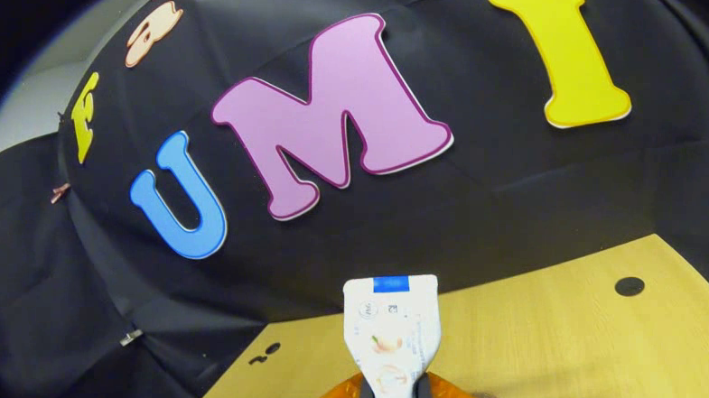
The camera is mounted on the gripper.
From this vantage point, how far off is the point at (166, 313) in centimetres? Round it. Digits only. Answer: 81
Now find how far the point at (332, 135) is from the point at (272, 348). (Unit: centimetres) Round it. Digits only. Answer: 65
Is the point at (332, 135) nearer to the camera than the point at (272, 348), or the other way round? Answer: point at (332, 135)
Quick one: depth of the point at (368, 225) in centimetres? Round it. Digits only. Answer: 52
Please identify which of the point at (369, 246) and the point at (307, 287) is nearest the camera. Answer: point at (369, 246)
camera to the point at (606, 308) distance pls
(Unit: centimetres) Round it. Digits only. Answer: 28
